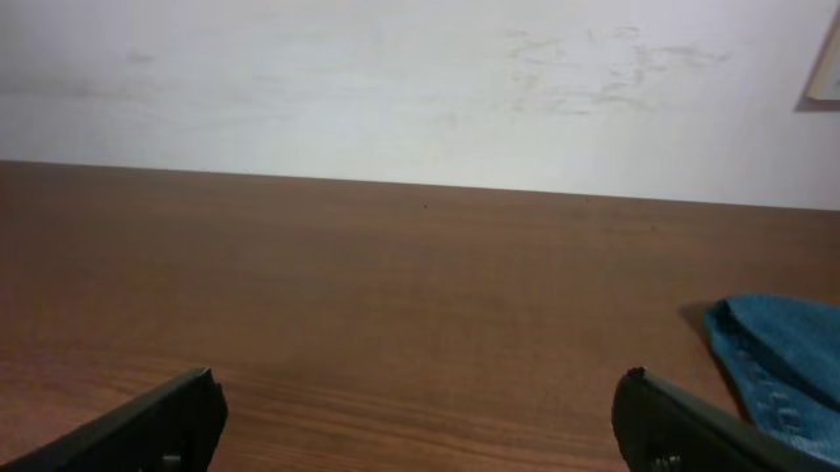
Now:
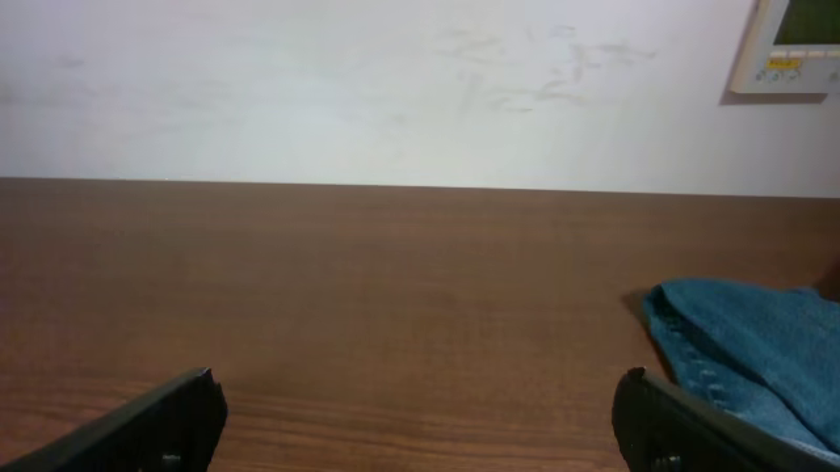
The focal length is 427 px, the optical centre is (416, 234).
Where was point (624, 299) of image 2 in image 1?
[683, 312]
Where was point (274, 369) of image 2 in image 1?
[326, 360]
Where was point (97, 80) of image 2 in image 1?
[164, 74]
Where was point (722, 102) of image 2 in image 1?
[797, 109]
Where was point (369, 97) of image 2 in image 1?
[422, 96]
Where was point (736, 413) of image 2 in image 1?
[811, 441]
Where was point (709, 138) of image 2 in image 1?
[779, 147]
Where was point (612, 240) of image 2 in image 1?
[668, 250]
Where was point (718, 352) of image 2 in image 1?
[791, 374]
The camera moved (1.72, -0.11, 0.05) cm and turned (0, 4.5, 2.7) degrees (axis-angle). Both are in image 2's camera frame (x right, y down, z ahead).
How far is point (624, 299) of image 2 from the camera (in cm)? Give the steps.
Same point in image 1: (683, 312)
Lens distortion: small
Without the rotation = (683, 312) rotated by (0, -4.5, -2.7) degrees = (642, 297)
Shift in x = 642 - 624 = 18 px
Pixels from centre = 642 - 416 = 226 px
Depth = (focal length * move right - pixels from centre * move ahead) / shift = (427 * 1.72 - 226 * 0.05) / 18 = (734.44 - 11.3) / 18 = 723.14 / 18 = 40.2 cm
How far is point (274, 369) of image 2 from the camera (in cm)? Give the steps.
Same point in image 1: (326, 360)
Lens distortion: small
Without the rotation = (326, 360) rotated by (0, -4.5, -2.7) degrees = (297, 367)
Shift in x = 297 - 274 = 23 px
Pixels from centre = 297 - 416 = -119 px
Depth = (focal length * move right - pixels from centre * move ahead) / shift = (427 * 1.72 - (-119) * 0.05) / 23 = (734.44 - (-5.95)) / 23 = 740.39 / 23 = 32.2 cm
